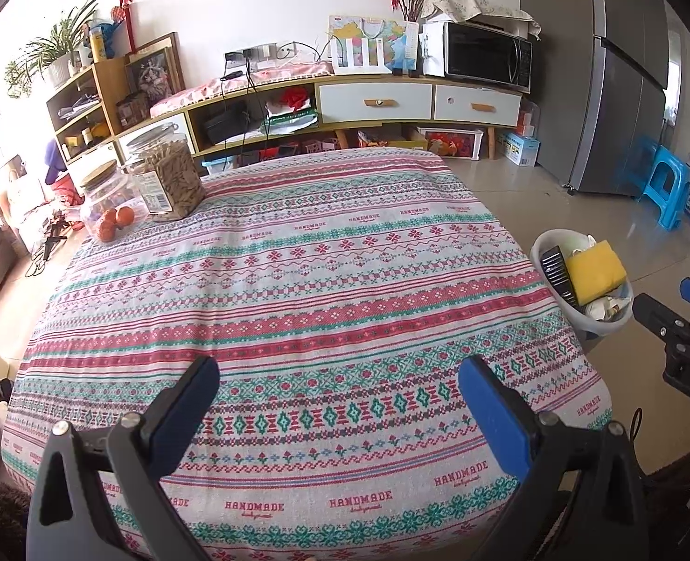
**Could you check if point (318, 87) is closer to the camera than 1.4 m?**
yes

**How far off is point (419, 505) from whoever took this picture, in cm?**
approximately 14.1 cm

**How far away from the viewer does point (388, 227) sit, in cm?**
approximately 35.0 cm

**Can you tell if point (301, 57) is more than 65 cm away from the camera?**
yes

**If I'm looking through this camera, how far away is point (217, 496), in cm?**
approximately 14.4 cm

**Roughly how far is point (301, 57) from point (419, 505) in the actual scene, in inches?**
approximately 56.2 in

